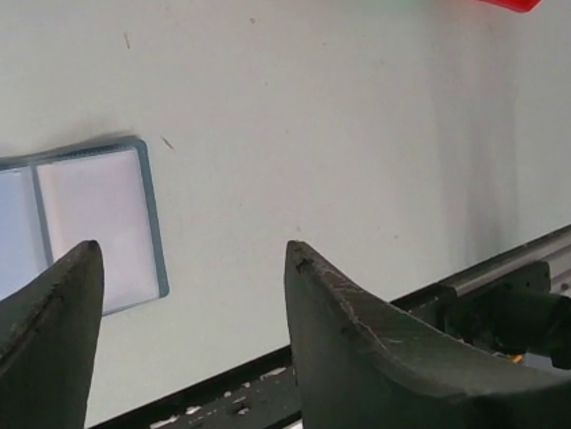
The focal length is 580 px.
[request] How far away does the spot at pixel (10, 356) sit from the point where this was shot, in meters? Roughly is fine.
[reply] 0.07 m
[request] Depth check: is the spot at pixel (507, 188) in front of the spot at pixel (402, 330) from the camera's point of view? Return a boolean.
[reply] False
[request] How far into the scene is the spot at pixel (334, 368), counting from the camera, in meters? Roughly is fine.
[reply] 0.10 m
